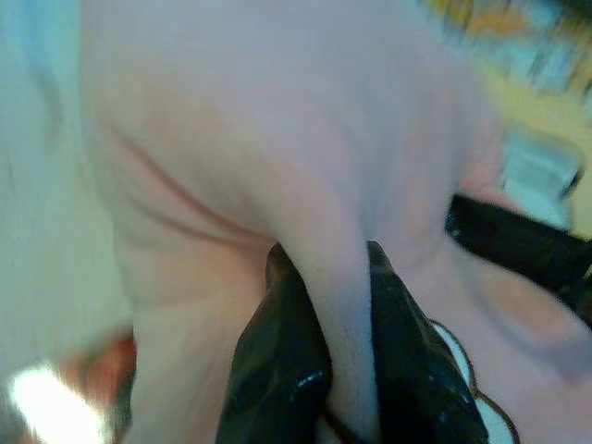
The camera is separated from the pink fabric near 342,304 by 6 cm.
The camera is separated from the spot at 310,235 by 6 cm.
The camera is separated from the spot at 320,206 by 7 cm.
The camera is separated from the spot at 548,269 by 16 cm.
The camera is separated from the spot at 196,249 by 11 cm.
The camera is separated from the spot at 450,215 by 17 cm.
